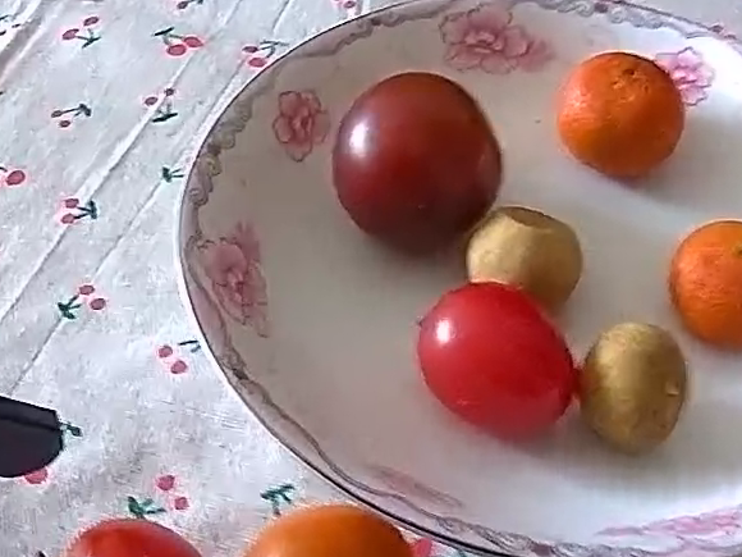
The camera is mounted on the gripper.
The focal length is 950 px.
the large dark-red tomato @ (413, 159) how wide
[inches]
Something like 1.5 in.
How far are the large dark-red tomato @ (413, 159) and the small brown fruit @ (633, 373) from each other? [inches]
2.7 in or so.
